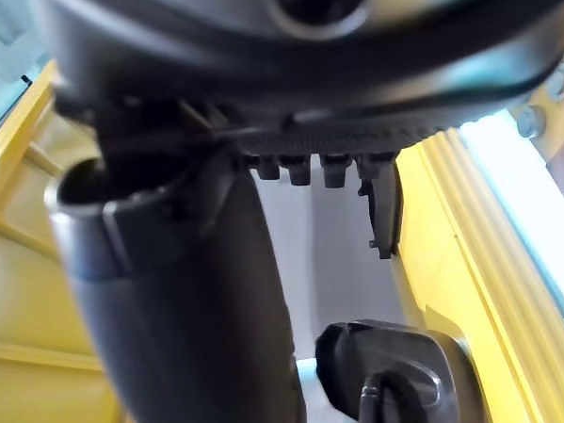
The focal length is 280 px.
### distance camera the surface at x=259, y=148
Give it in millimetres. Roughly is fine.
72

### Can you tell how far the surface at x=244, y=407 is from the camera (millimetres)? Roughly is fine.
71

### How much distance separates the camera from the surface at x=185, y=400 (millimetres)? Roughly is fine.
64

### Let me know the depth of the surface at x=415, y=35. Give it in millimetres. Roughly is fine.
46

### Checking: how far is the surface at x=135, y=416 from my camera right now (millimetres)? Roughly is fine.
66

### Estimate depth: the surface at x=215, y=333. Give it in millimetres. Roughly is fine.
61

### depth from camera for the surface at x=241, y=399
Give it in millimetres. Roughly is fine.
70

